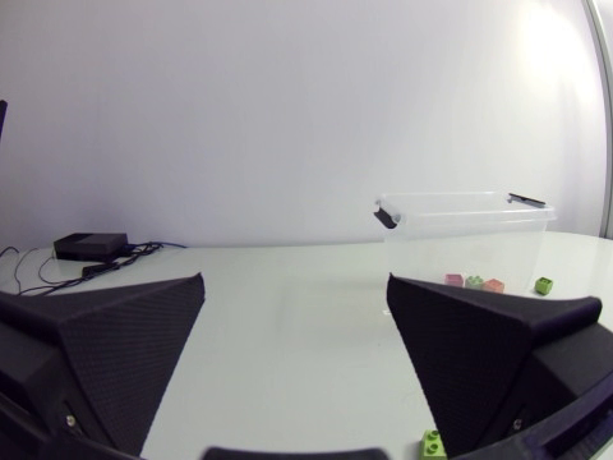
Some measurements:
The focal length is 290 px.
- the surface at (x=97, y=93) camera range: 66.1 centimetres.
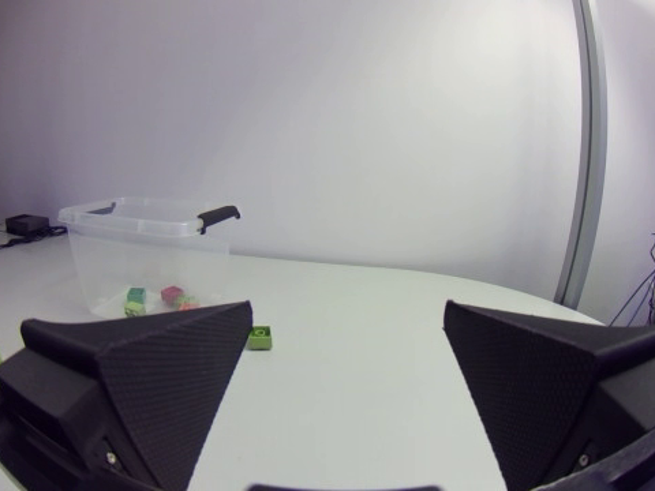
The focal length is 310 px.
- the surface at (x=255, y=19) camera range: 66.3 centimetres.
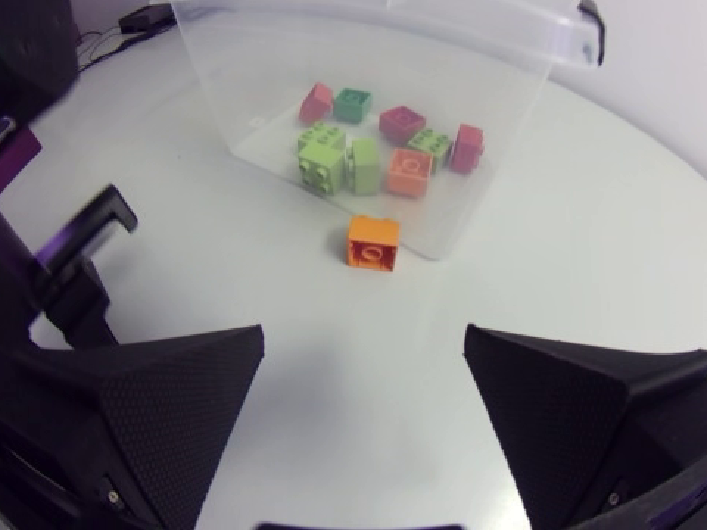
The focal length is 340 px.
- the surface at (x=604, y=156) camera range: 31.6 centimetres.
